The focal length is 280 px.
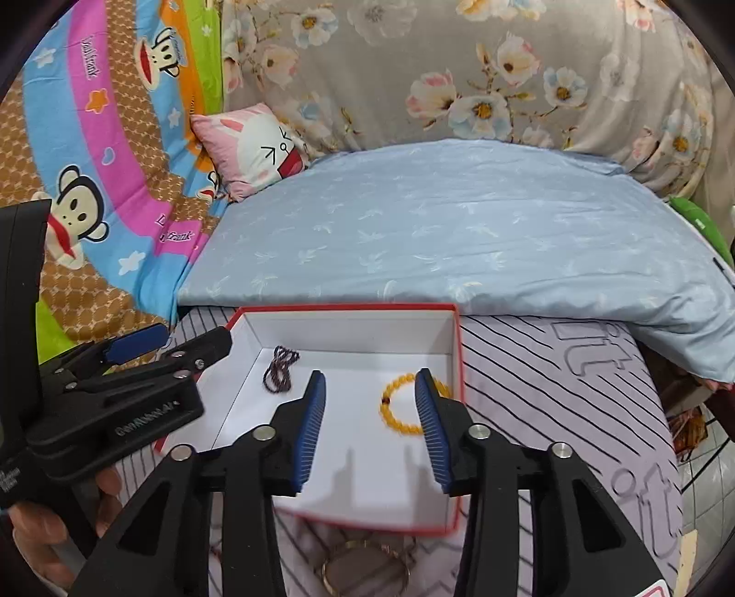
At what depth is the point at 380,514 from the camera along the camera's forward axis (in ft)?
0.55

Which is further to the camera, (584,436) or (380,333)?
(380,333)

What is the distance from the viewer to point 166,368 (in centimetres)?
9.7

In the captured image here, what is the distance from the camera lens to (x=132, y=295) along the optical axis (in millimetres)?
374

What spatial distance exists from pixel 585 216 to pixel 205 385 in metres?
0.65

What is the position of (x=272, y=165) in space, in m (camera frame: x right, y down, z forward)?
(-0.317, -0.472, 0.809)

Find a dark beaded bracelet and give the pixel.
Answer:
(278, 369)

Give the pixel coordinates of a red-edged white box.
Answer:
[452,339]

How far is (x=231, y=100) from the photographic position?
73.1 centimetres

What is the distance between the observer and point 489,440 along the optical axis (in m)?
0.07

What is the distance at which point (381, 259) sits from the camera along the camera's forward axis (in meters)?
0.37

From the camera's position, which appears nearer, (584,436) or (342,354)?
(584,436)

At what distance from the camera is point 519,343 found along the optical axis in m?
0.27

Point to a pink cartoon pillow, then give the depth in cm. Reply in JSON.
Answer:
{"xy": [257, 146], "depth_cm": 75.4}

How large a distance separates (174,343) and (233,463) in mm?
399

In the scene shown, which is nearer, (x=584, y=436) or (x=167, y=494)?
(x=167, y=494)

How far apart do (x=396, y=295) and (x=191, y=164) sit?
75.6 cm

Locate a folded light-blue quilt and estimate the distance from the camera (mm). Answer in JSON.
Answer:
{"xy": [460, 229], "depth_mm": 407}

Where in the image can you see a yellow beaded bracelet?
(397, 409)

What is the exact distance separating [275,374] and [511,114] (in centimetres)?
102.1

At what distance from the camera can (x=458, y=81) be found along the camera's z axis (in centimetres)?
66.7

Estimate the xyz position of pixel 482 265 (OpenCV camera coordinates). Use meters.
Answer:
(0.139, -0.053, 0.326)
